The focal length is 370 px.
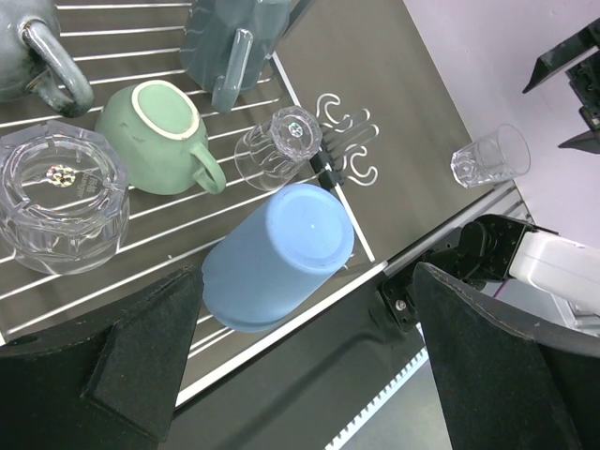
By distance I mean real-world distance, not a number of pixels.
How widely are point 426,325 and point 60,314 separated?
0.947ft

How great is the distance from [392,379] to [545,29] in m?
0.572

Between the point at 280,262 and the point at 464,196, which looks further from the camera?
the point at 464,196

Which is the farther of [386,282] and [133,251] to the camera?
[386,282]

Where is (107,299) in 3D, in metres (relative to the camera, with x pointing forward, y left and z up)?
(0.310, 0.168, -0.063)

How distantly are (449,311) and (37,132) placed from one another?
8.79 inches

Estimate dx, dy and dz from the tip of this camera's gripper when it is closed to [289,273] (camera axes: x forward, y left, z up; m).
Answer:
(0.062, 0.010, -0.008)

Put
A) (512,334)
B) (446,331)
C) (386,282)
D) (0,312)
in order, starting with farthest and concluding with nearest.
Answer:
(386,282) → (0,312) → (446,331) → (512,334)

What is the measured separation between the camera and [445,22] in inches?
26.22

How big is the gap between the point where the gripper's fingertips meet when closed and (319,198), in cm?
9.0

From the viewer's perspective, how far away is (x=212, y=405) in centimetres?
32.8

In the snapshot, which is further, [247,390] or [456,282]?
[247,390]

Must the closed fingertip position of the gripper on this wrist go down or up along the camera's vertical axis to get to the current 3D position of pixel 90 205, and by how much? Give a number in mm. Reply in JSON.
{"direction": "up", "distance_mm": 30}

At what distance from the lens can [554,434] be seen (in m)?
0.066

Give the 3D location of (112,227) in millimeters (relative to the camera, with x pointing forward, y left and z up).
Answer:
(228, 120, -1)

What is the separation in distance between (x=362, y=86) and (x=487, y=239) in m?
0.284

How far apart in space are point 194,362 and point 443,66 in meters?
0.674

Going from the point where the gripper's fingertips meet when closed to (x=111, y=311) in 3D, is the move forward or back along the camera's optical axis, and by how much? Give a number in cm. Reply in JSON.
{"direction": "back", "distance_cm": 5.4}

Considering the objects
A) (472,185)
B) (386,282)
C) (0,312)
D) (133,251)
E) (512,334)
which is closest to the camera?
(512,334)

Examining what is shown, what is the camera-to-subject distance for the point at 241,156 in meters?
0.346

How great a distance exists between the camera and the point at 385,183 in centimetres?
51.5

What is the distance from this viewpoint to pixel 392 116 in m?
0.557

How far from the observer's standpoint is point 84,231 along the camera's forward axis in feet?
0.668

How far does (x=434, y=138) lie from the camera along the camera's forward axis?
23.57 inches

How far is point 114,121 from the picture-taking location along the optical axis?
0.878ft

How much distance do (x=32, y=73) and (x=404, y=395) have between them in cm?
47.7

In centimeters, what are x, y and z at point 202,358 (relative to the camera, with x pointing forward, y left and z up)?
(33.5, 9.4, -12.2)
